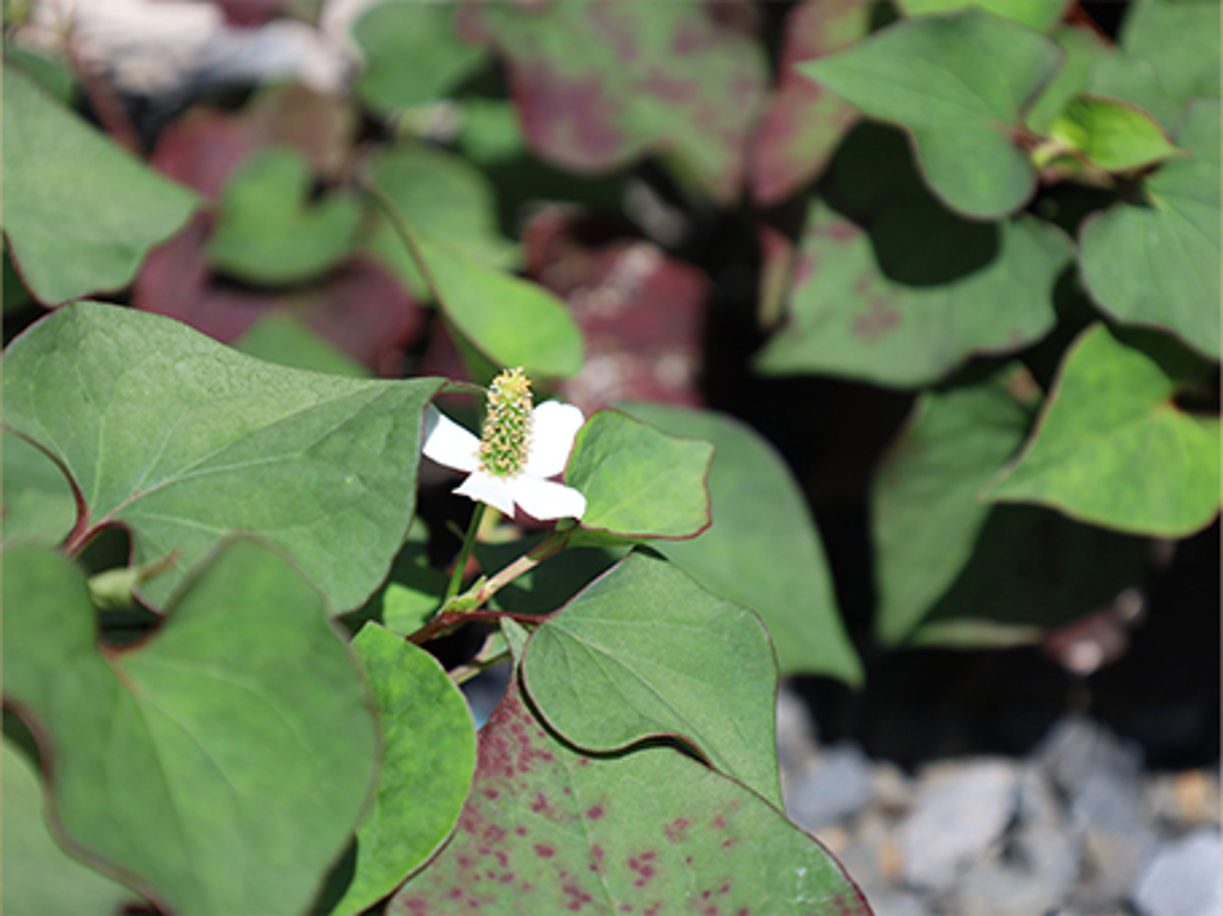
<question>How long does the white flower seen at (523, 464) measure from end to end?
Options: 12 millimeters | 6 millimeters | 24 millimeters</question>
<answer>24 millimeters</answer>
<question>How much jaw opening does the greenish-yellow flower spike seen at (507, 427) require?</question>
<answer>6 millimeters</answer>
<question>Work out how long the greenish-yellow flower spike seen at (507, 427) is.</question>
<answer>15 millimeters</answer>
<question>Hey, how wide's the leaf with red spots seen at (909, 276)?
Options: 55 millimeters | 31 millimeters | 97 millimeters | 17 millimeters</question>
<answer>55 millimeters</answer>
